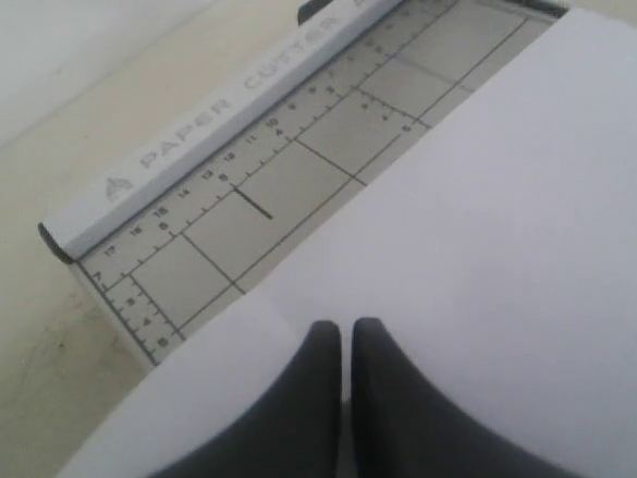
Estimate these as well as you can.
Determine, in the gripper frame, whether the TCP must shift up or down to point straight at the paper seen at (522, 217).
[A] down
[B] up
B

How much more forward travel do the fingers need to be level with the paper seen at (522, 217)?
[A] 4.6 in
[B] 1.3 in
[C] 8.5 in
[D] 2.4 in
B

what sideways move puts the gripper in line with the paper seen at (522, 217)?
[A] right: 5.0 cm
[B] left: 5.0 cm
A

